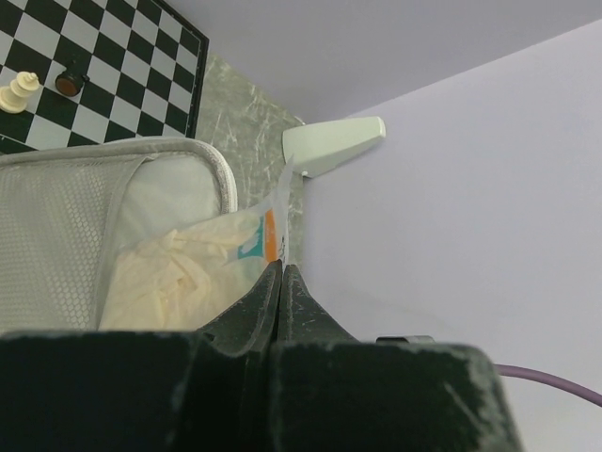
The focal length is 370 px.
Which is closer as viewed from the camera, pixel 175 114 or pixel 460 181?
pixel 175 114

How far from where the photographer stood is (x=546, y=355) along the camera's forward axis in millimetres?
512

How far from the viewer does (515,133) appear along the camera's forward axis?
60.2 cm

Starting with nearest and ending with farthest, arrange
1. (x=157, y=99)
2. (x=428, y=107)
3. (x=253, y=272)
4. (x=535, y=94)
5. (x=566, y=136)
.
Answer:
(x=253, y=272) < (x=157, y=99) < (x=566, y=136) < (x=535, y=94) < (x=428, y=107)

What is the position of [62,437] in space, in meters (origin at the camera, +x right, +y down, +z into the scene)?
(-0.019, 0.017, 0.029)

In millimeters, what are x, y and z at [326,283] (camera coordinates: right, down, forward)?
(55, 113, 754)

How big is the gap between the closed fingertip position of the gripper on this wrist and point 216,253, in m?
0.047

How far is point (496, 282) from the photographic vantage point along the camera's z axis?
1.871ft

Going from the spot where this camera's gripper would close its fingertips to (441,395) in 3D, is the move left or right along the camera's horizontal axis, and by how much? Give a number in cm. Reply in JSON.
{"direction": "right", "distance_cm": 1.8}

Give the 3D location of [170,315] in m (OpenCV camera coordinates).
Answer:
(-0.064, 0.043, 0.182)

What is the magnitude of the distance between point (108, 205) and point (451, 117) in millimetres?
629

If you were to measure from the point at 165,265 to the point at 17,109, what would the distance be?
11.58 inches

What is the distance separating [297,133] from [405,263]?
0.335 metres

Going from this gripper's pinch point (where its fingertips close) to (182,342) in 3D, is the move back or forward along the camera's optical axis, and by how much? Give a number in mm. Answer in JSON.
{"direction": "back", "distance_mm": 115}

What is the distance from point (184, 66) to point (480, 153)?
504mm

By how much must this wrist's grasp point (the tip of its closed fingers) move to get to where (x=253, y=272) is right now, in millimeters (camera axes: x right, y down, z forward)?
(-15, 2, 15)

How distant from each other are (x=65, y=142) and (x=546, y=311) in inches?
25.88

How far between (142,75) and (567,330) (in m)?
0.677

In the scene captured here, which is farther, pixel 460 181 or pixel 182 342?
pixel 460 181

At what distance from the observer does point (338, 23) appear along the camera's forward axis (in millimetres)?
583

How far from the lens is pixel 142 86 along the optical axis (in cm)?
48.7

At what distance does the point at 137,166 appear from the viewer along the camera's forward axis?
23.3 centimetres

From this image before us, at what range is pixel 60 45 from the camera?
409 mm

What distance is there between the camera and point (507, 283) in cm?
56.1

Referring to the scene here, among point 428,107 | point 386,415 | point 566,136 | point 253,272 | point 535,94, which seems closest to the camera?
point 386,415

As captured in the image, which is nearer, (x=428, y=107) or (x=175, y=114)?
(x=175, y=114)

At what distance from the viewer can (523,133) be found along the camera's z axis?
0.595 meters
